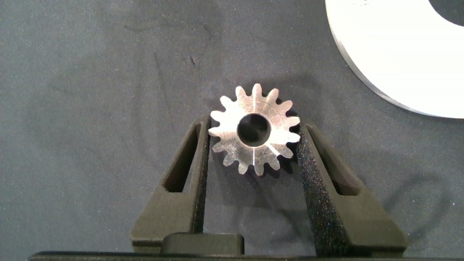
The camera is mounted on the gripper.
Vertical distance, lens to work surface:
13.3 cm.
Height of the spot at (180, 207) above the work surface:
6.6 cm.
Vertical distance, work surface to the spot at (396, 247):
7.1 cm.
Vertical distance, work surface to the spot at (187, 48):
0.0 cm.
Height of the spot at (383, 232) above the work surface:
6.8 cm.
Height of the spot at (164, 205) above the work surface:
6.6 cm.
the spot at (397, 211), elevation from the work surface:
0.0 cm.
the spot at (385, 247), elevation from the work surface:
7.1 cm.
